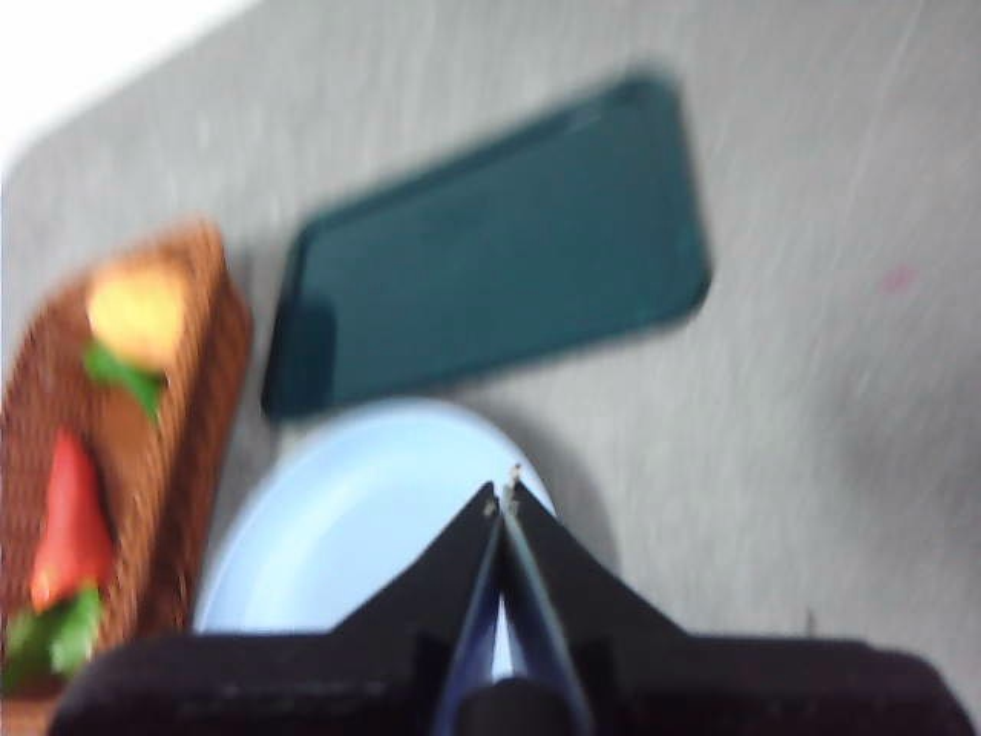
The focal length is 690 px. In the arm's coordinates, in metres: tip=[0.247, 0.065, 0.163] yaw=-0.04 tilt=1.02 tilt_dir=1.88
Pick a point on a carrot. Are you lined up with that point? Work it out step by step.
Carrot: at (75, 514)
Spot straight below the gripper: (720, 662)
Offset right in the picture ~ -0.373 m
Offset up in the picture ~ 0.106 m
Picture right, in the arm's axes = (cos(yaw), sin(yaw)) = (cos(-0.04), sin(-0.04)) = (0.999, -0.040)
Picture up, in the arm's axes = (-sin(yaw), cos(yaw)) = (0.040, 0.999)
Move = offset right * picture right + offset up * picture up = -0.373 * (0.999, -0.040) + 0.106 * (0.040, 0.999) = (-0.368, 0.121) m
New position = tip + move = (0.247, 0.065) + (-0.368, 0.121) = (-0.121, 0.186) m
Distance to move = sqrt((-0.368)**2 + 0.121**2) = 0.387 m
Lined up (within 0.02 m)? 0.387 >= 0.02, so no
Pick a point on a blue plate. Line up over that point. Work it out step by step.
Blue plate: at (354, 523)
Spot straight below the gripper: (720, 662)
Offset right in the picture ~ -0.169 m
Offset up in the picture ~ 0.075 m
Picture right, in the arm's axes = (cos(yaw), sin(yaw)) = (cos(-0.04), sin(-0.04)) = (0.999, -0.040)
Picture up, in the arm's axes = (-sin(yaw), cos(yaw)) = (0.040, 0.999)
Move = offset right * picture right + offset up * picture up = -0.169 * (0.999, -0.040) + 0.075 * (0.040, 0.999) = (-0.166, 0.082) m
New position = tip + move = (0.247, 0.065) + (-0.166, 0.082) = (0.081, 0.147) m
Distance to move = sqrt((-0.166)**2 + 0.082**2) = 0.185 m
Lined up before moving (within 0.02 m)? 0.185 >= 0.02, so no
